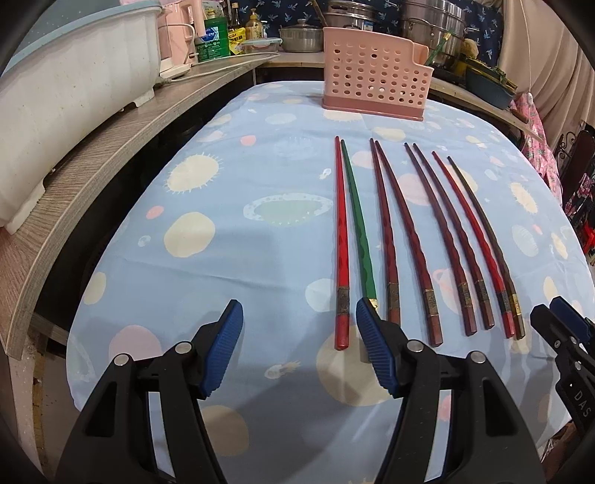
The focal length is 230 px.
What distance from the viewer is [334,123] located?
293 mm

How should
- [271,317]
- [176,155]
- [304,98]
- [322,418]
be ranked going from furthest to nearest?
[304,98] → [176,155] → [271,317] → [322,418]

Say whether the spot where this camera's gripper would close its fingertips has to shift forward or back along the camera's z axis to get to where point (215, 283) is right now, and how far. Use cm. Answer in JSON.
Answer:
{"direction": "forward", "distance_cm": 1.9}

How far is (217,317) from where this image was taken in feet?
0.45

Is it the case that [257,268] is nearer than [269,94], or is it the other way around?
[257,268]

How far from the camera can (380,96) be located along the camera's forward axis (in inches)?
12.05

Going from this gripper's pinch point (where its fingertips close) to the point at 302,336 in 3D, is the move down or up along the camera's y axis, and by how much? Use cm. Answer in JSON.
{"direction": "down", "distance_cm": 2.2}

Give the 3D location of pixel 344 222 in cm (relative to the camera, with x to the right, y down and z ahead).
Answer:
(3.7, -1.5, 17.9)

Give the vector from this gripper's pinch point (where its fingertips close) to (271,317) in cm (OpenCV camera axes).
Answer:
(-1.6, 1.3, 0.6)

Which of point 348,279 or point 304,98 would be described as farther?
point 304,98

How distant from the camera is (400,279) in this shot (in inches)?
5.87

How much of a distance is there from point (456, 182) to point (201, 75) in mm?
475

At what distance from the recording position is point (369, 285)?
5.74 inches

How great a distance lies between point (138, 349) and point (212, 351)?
94 mm

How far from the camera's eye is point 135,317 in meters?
0.13

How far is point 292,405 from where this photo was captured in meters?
0.10

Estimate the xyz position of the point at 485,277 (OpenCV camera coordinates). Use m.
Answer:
(0.158, 0.031, 0.144)

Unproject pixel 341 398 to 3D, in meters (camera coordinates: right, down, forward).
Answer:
(0.024, 0.088, 0.105)

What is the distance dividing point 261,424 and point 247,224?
0.14 meters

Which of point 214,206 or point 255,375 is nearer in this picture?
point 255,375

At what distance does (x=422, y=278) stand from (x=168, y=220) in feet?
0.72

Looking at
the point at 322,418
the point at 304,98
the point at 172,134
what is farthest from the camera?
the point at 172,134

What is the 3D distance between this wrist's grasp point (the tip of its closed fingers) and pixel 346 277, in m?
0.04

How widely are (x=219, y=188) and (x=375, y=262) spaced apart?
0.16 m

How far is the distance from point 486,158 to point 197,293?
0.43 meters

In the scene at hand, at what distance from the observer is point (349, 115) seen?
1.039 feet

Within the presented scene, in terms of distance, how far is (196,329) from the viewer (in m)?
0.13
